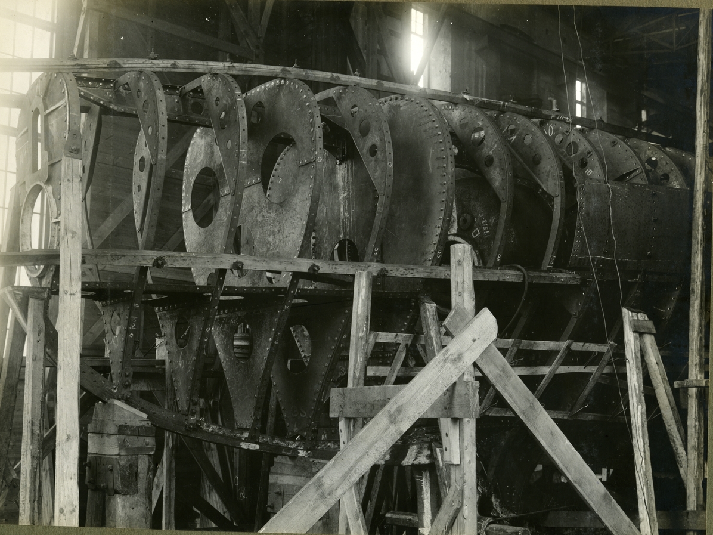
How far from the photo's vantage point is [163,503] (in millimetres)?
6651

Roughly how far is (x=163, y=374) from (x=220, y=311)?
101cm

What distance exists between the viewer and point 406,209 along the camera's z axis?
6567 mm

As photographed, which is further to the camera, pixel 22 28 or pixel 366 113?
pixel 366 113

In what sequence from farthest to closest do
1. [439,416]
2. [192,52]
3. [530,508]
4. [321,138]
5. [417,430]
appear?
[192,52] > [530,508] > [321,138] > [417,430] > [439,416]

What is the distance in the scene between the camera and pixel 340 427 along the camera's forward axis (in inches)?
171

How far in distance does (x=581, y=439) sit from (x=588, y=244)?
65.9 inches

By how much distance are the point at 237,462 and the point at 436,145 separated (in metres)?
3.32

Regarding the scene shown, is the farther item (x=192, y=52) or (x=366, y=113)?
(x=192, y=52)

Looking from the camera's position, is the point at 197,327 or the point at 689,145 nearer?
the point at 197,327

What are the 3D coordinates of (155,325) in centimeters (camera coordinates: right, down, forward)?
(-216, 62, 844)

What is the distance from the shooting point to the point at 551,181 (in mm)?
6896

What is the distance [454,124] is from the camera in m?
7.29

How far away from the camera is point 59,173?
4710 millimetres

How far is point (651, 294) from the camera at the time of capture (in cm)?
622

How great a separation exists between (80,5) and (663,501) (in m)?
5.91

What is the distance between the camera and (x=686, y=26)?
204 inches

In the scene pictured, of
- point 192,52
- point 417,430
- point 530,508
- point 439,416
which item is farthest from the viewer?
point 192,52

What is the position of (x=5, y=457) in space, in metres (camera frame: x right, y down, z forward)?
(-2.15, 1.16, 4.80)

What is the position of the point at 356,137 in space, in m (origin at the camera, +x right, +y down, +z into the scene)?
(0.00, -1.04, 6.24)

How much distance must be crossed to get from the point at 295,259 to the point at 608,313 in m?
3.07

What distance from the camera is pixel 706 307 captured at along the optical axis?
5.16 m

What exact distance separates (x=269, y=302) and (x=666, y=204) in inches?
140
